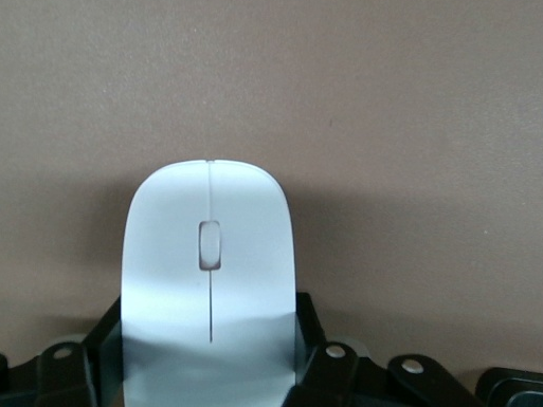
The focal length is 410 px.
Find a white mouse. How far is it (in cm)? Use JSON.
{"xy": [209, 280], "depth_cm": 13.2}
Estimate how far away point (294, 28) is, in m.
0.156
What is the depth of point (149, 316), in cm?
12.8
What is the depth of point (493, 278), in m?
0.169
